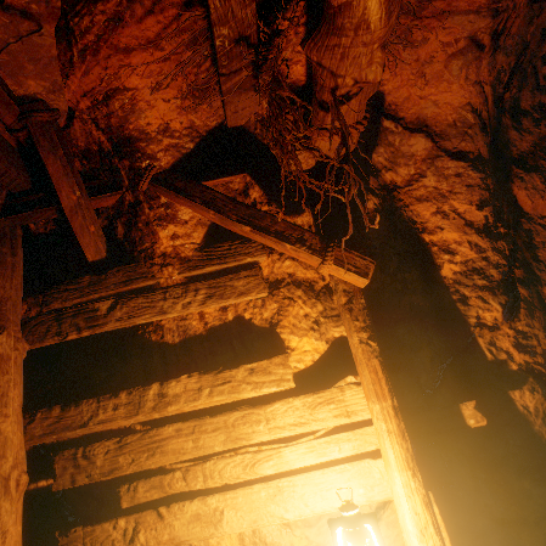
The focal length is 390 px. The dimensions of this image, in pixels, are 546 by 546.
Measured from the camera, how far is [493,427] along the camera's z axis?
3216 mm

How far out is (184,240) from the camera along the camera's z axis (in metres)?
3.15

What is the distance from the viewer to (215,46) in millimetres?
2313

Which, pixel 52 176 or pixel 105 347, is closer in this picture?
pixel 52 176

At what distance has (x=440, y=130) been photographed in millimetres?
3244

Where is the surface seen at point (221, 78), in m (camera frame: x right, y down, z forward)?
(-0.36, -1.34, 2.56)

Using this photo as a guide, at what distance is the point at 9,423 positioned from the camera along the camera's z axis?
2571 mm

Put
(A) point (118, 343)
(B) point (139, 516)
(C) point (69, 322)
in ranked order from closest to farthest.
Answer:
(B) point (139, 516) → (C) point (69, 322) → (A) point (118, 343)

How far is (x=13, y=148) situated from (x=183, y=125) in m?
1.40

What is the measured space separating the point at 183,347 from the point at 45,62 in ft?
7.32

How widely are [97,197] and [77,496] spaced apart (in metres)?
2.40

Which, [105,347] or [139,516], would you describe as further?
[105,347]

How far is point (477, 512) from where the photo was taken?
3.15 metres

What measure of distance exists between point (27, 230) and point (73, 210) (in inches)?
32.1

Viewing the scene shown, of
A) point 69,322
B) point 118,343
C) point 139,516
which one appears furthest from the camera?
point 118,343

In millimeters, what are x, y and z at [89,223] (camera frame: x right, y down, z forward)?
(-1493, -407, 2988)

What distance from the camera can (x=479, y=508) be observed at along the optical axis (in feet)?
10.3

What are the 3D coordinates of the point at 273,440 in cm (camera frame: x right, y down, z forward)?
(-2, 126, 307)

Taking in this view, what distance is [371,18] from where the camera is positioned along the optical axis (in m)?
1.84

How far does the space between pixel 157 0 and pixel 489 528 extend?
14.0ft

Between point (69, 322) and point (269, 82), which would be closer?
point (269, 82)

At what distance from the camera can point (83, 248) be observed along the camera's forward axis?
3099 mm

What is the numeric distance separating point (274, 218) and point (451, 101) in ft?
5.61
